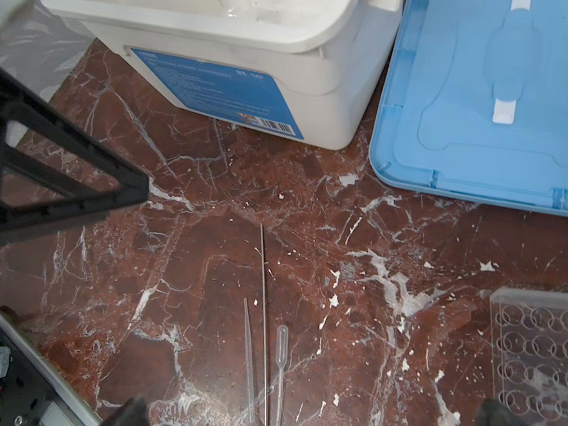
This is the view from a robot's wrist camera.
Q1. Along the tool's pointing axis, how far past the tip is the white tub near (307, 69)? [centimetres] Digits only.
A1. 21.2

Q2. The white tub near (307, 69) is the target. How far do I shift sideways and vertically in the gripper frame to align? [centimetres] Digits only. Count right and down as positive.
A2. 0.3, -7.5

